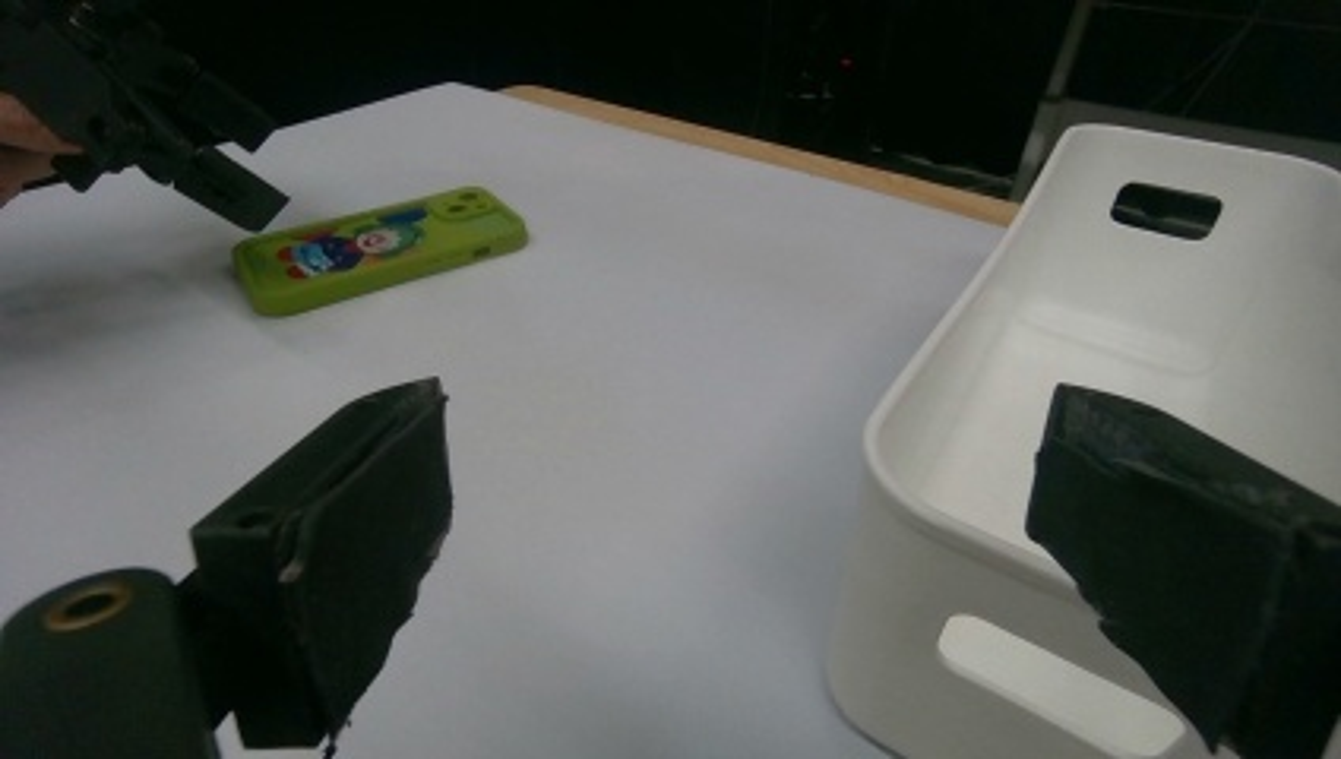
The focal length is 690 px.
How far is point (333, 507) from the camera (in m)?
0.063
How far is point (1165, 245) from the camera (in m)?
0.313
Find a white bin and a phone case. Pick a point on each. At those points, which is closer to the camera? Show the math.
White bin: pixel (1181, 324), depth ≈ 31.7 cm
Phone case: pixel (324, 260), depth ≈ 36.8 cm
Depths: 31.7 < 36.8
Closer: white bin
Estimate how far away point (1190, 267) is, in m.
0.311
